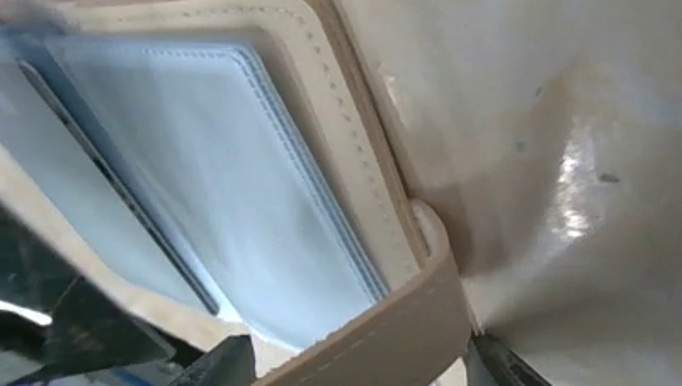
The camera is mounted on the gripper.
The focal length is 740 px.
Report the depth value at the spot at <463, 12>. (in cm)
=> 9.0 cm.
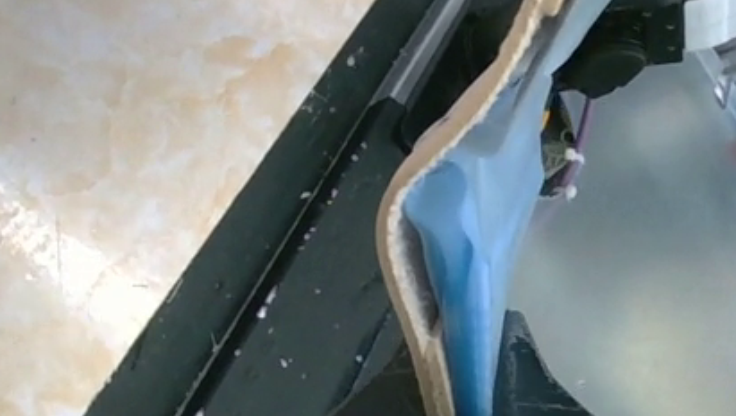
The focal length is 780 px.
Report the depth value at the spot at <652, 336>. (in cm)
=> 57.4 cm.
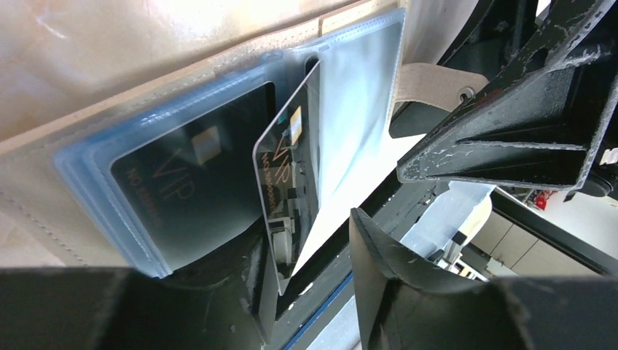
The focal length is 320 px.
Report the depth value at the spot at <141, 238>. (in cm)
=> 9.8 cm.
